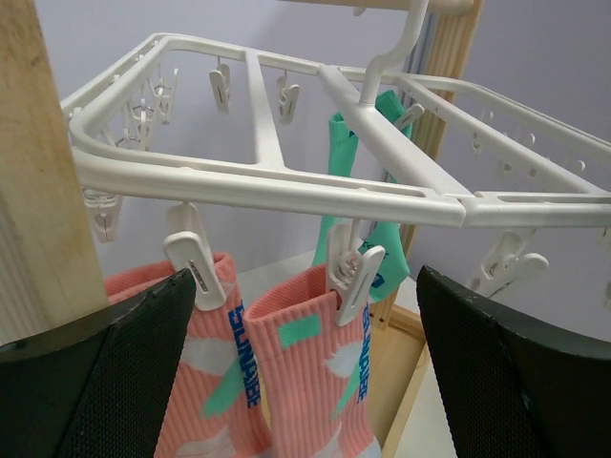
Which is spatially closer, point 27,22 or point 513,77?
point 27,22

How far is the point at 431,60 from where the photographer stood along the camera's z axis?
0.497 metres

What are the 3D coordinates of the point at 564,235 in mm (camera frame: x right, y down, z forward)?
(454, 6, 655)

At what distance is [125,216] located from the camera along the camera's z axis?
0.633 m

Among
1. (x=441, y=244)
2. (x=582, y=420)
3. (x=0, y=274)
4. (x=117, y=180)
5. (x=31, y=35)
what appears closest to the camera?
(x=582, y=420)

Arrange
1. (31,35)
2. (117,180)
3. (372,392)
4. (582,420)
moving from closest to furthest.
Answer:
(582,420)
(31,35)
(117,180)
(372,392)

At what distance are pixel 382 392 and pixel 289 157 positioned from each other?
0.478m

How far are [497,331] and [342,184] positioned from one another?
0.348 feet

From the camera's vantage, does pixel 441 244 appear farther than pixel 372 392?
Yes

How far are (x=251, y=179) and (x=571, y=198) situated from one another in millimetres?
178

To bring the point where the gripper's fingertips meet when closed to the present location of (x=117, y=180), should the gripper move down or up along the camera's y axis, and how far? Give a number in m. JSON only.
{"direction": "up", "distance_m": 0.037}

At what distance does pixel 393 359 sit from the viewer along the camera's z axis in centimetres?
67.3

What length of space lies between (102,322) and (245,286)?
72.4cm

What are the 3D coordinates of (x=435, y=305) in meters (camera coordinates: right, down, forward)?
(0.044, 0.025, 0.128)

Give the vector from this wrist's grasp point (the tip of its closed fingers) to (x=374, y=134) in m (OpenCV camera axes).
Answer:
(0.049, -0.088, 0.118)

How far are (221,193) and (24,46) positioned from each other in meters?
0.079

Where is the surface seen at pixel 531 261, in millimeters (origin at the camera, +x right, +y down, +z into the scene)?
(122, 16, 203)

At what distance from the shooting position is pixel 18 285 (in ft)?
0.350

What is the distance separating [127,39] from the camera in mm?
477

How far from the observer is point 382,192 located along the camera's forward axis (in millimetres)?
185

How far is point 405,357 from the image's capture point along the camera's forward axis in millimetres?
678

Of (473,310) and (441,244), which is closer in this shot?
(473,310)

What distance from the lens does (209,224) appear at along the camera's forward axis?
72.3 cm

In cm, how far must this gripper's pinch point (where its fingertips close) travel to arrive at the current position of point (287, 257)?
75.7

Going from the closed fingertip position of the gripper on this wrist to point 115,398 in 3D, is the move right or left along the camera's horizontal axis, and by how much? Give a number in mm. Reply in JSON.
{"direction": "left", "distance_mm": 45}

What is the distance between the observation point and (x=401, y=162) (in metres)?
0.228
